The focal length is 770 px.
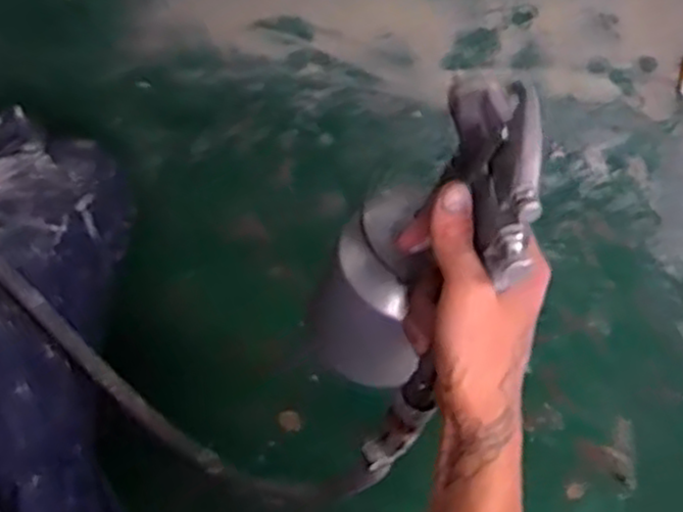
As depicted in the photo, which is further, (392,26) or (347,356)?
(392,26)

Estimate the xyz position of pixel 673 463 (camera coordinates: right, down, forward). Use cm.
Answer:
(32.1, 20.0, 73.5)

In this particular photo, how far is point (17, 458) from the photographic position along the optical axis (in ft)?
1.602

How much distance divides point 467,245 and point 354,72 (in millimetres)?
512

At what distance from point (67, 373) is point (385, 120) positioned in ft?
1.447

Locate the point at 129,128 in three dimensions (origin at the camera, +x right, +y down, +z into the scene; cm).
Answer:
(-23.2, -13.9, 85.3)

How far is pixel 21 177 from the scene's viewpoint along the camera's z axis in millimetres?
667

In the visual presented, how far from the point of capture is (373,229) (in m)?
0.495

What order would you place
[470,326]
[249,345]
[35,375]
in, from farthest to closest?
[249,345]
[35,375]
[470,326]

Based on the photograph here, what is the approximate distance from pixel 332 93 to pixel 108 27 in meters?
0.259

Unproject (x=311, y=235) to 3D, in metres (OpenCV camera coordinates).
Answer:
(-0.032, -0.022, 0.830)

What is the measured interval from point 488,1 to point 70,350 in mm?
598

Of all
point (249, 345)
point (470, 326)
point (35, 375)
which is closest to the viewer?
point (470, 326)

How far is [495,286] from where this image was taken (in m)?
0.396

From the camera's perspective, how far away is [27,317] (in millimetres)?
578

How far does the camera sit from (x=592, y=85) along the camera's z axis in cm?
85.0

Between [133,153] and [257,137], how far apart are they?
136mm

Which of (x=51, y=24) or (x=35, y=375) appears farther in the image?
(x=51, y=24)

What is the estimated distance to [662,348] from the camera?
0.765m

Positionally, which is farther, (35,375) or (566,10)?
(566,10)

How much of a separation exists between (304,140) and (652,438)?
470 mm

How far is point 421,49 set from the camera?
2.841 feet

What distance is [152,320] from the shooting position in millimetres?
820
